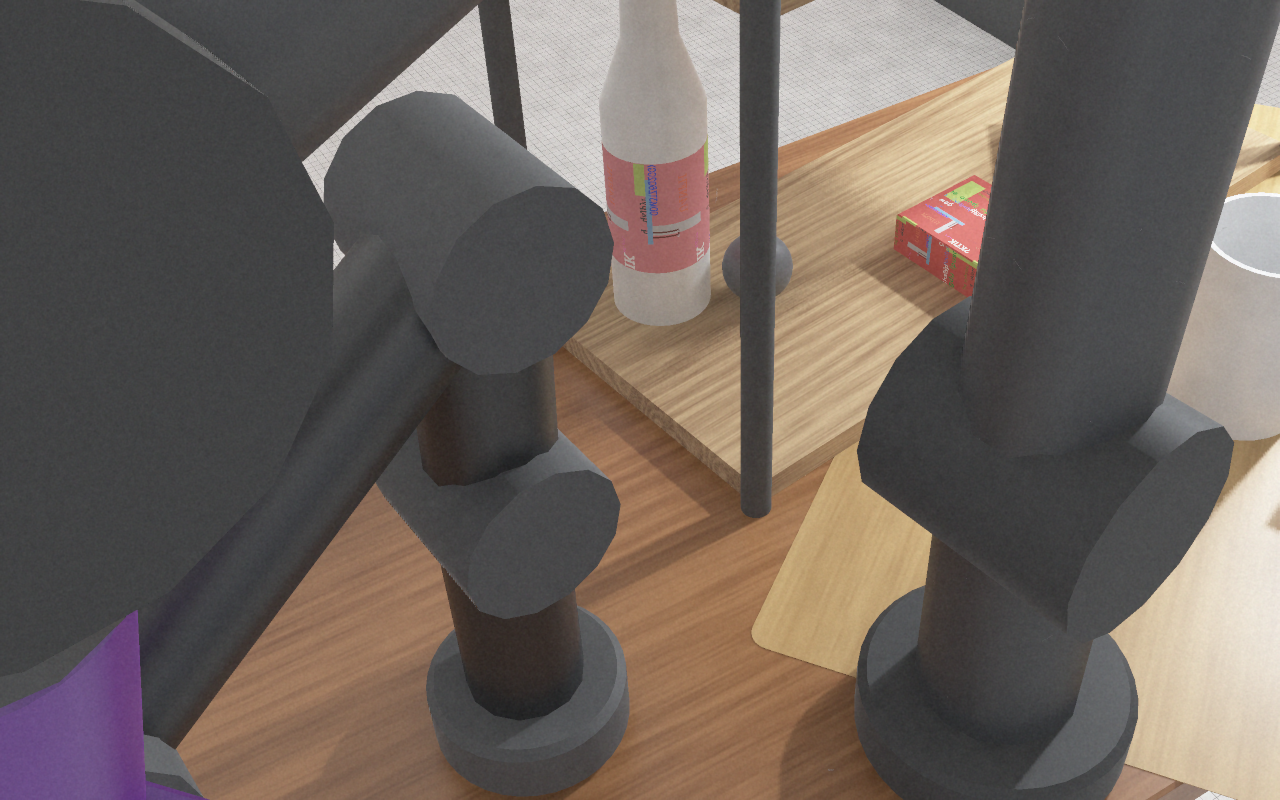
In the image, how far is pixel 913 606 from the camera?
66.0cm

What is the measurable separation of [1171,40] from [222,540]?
1.027ft

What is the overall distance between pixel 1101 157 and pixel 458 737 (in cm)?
37.2

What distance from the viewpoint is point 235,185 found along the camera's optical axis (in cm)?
17.2

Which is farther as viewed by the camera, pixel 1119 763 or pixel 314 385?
pixel 1119 763

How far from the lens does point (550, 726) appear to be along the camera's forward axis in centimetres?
62.1

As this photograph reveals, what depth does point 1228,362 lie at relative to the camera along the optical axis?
0.747 meters

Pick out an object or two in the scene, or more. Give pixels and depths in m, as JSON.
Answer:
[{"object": "mug", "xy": [1236, 324], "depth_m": 0.731}]

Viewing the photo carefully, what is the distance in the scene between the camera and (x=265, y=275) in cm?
18.1

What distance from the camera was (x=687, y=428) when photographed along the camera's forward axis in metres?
0.784

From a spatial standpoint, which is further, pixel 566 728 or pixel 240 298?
pixel 566 728

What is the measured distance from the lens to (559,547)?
54.6 centimetres

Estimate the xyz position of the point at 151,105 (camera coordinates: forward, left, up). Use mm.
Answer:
(159, 55, 33)

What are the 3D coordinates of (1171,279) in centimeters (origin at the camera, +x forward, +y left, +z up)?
(44.2, -16.7, 3.8)

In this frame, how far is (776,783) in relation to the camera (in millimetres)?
634

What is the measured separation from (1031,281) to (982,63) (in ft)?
8.061

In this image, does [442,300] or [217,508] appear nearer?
[217,508]

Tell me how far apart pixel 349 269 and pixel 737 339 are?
0.410 m
